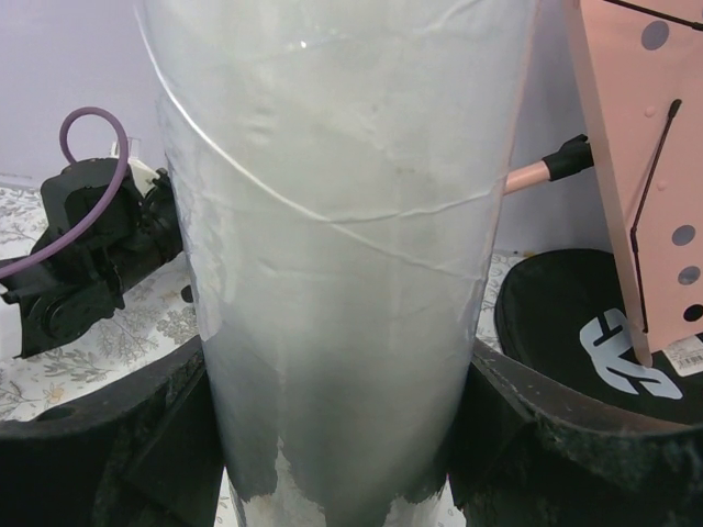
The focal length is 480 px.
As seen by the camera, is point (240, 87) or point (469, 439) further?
point (469, 439)

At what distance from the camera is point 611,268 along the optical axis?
53.9cm

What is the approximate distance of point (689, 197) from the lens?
403 millimetres

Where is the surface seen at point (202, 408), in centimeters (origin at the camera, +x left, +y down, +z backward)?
(3.4, 3.3, -10.6)

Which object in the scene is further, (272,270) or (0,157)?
(0,157)

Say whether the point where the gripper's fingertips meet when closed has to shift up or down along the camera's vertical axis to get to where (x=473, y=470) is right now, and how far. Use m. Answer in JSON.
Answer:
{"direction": "down", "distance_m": 0.025}

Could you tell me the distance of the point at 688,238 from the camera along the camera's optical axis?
1.374ft

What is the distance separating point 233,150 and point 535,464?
6.4 cm

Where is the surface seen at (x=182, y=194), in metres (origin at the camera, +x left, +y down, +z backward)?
(0.028, -0.012, -0.079)

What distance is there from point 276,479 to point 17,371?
0.492 m

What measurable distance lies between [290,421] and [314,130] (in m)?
0.055

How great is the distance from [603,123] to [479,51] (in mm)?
357

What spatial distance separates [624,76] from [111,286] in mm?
447

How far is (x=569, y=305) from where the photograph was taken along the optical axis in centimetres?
50.9

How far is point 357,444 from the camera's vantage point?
92 mm

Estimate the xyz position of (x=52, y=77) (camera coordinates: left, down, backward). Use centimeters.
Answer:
(37.9, -23.6, -58.7)

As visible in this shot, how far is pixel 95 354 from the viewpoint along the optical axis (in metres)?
0.482

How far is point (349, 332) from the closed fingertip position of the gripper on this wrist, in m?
0.070

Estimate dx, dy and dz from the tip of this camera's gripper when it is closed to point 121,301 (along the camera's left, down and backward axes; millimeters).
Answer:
(202, 14, -270)

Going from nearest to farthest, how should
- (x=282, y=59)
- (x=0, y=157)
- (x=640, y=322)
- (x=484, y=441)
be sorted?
(x=282, y=59), (x=484, y=441), (x=640, y=322), (x=0, y=157)

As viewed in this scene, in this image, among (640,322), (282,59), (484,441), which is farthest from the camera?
(640,322)

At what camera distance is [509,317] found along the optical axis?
1.614ft

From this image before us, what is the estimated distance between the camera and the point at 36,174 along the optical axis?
0.713 m

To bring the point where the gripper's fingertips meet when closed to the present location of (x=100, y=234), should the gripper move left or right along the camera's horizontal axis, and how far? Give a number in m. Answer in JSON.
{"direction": "left", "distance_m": 0.213}

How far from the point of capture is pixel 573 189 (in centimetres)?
54.0

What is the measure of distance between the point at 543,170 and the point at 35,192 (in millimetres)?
706

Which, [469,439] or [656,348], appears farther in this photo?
[656,348]
